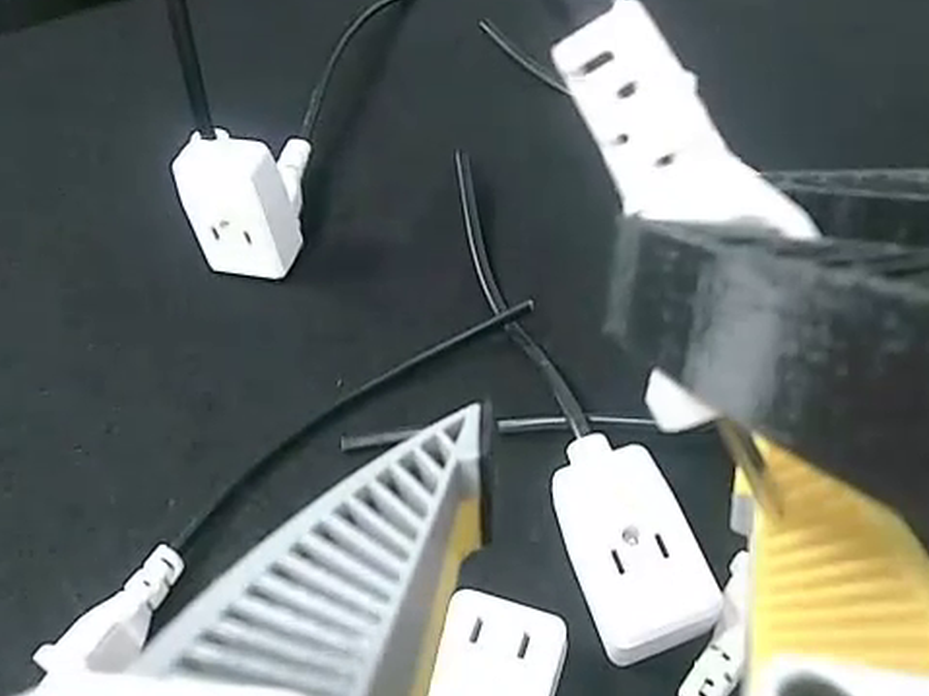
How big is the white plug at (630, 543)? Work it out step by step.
Physical size: about 6.0 cm
Edges: (586, 436), (672, 646)
Size in the image = sqrt((672 - 586)^2 + (646 - 436)^2) = 227 px
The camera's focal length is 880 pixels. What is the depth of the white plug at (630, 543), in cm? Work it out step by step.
Depth = focal length * physical size / size in the image = 880 * 6.0 / 227 = 23.3 cm
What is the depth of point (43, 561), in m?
0.254
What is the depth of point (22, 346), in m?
0.303
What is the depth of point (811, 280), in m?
0.075
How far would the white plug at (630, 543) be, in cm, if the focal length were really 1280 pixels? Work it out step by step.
Depth = focal length * physical size / size in the image = 1280 * 6.0 / 227 = 33.8 cm
